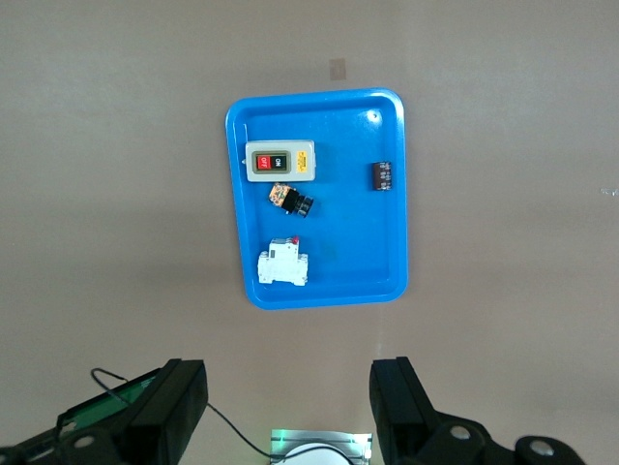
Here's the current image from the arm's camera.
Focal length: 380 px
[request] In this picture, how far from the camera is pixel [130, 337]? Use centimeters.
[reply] Estimated at 66.7 centimeters.
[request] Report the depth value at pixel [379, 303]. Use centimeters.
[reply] I'd say 65.0 centimeters.
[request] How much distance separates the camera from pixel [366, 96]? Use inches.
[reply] I'd estimate 21.4 inches.
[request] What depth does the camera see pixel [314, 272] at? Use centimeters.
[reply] About 63.7 centimeters from the camera.
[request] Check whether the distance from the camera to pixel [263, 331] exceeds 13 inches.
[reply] yes
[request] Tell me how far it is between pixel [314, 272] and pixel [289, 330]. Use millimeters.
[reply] Just about 117 millimeters.
